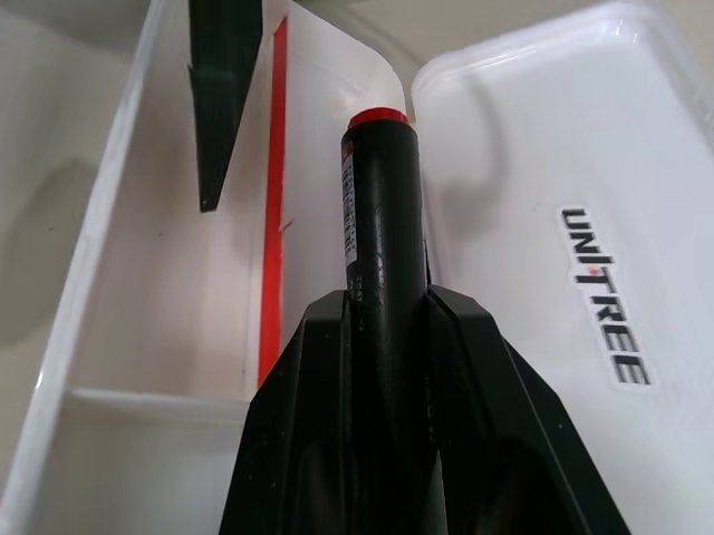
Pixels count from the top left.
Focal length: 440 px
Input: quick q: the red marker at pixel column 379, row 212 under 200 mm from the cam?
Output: Yes.
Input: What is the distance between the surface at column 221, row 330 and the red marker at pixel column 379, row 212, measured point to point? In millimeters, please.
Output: Looks like 81 mm.
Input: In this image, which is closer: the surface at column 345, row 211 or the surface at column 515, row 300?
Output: Going with the surface at column 345, row 211.
